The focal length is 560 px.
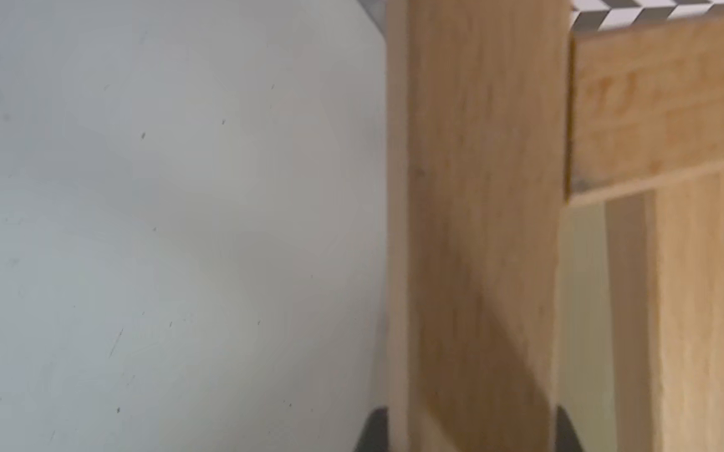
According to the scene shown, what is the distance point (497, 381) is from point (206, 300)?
0.279 metres

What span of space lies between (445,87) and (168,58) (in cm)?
25.9

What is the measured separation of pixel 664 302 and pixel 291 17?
1.030 ft

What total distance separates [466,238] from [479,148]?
10 mm

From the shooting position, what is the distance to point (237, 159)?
33.6 centimetres

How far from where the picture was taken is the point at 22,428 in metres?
0.256

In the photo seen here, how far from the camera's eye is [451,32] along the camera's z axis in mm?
61

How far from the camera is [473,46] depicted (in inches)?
2.41

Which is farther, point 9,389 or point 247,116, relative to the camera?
point 247,116

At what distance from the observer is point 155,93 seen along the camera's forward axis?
0.927 ft

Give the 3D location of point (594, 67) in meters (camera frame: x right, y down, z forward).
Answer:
(0.029, -0.019, 0.067)

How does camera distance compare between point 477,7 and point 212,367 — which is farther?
point 212,367

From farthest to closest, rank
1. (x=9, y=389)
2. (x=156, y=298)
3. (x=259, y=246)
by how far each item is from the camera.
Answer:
(x=259, y=246) > (x=156, y=298) > (x=9, y=389)

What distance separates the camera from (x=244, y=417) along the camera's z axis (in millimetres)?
369

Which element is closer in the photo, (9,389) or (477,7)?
(477,7)

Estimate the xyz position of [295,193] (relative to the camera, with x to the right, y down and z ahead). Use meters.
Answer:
(-0.044, -0.022, 0.384)

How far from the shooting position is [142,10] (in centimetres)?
27.2

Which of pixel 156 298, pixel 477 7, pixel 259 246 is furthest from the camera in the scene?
pixel 259 246

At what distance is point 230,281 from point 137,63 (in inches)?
5.09

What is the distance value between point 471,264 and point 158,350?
0.892ft

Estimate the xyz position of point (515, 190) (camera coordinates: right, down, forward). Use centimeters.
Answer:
(1.8, -0.4, 6.6)

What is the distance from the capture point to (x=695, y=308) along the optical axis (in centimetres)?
10.8

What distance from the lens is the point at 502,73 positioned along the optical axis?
62mm
